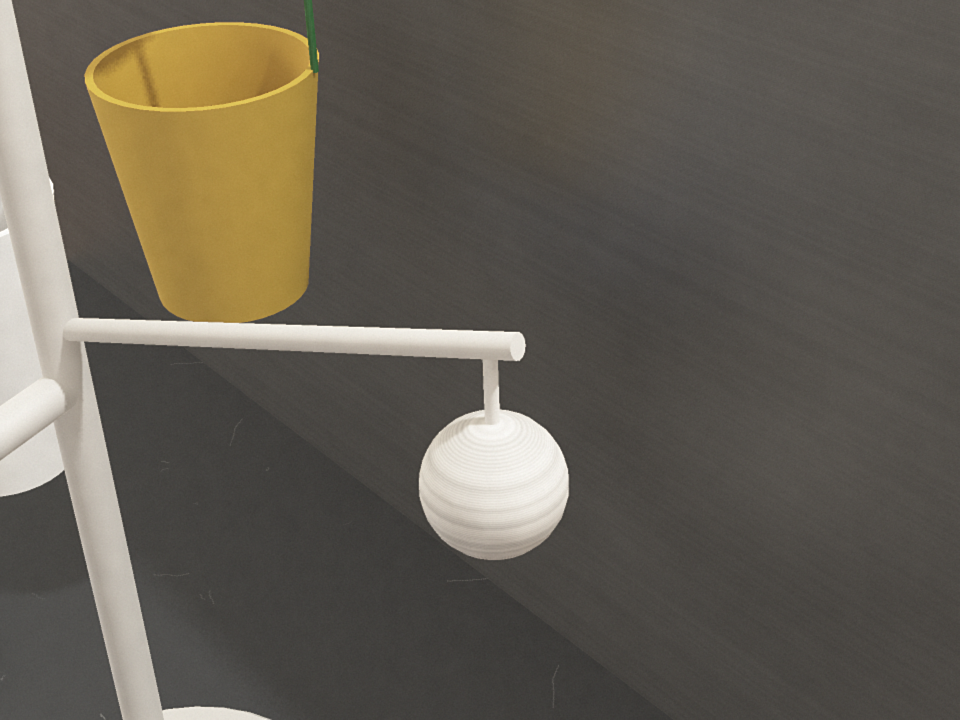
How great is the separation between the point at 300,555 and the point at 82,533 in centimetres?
25.7

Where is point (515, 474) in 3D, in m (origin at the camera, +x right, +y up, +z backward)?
(0.009, -0.029, -0.374)

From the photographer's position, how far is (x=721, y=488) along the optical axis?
558 mm

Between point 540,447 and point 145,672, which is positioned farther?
point 145,672

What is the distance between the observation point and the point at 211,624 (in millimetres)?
705

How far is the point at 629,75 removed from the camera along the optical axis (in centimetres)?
51.1

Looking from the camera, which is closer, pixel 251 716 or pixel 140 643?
pixel 140 643

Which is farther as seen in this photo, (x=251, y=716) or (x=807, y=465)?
(x=251, y=716)

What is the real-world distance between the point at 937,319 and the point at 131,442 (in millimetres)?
511

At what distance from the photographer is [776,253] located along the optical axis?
0.489 metres

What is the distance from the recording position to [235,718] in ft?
2.084

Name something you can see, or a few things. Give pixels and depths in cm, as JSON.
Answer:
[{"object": "ball", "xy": [493, 485], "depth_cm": 37.3}]

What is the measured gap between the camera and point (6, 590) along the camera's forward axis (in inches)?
28.72

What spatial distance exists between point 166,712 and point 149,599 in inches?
3.64

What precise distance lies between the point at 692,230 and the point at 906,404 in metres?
0.097

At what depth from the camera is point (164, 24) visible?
30.14 inches

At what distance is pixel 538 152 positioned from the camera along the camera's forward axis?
0.566 meters

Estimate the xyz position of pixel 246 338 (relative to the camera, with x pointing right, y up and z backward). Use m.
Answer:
(-0.065, 0.006, -0.409)
